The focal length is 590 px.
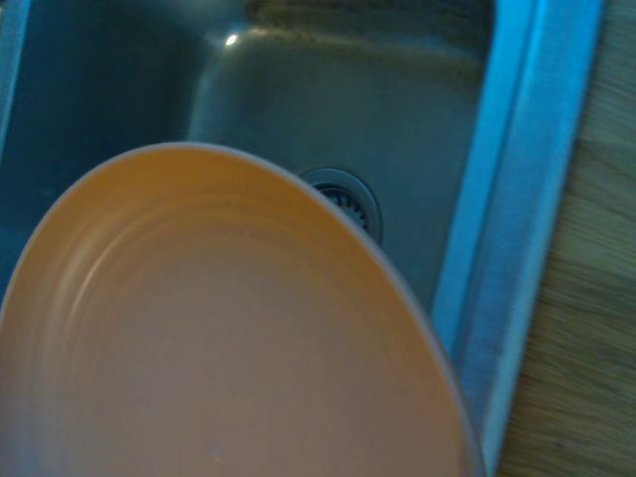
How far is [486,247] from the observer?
26.2cm

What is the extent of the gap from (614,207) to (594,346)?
5.9 centimetres

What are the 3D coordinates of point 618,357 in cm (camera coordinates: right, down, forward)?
(12.0, 4.7, 24.6)

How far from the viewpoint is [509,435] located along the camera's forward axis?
266 millimetres

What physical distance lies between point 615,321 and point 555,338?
2.5 cm

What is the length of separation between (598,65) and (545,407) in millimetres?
148

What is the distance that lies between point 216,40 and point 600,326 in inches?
18.60

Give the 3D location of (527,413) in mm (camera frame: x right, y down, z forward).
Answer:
(88, 75, 263)

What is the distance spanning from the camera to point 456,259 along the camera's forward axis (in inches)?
10.56

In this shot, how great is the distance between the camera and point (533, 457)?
0.261 meters

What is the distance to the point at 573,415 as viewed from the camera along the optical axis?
254 millimetres

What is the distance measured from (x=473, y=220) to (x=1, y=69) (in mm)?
401

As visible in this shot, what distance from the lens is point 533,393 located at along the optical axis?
0.262 metres

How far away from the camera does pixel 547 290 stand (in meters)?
0.261

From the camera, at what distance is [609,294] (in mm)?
249

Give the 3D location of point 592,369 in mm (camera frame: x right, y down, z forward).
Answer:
(111, 53, 251)

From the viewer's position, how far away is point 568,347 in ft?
0.838

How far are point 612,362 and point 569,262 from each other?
0.044 m
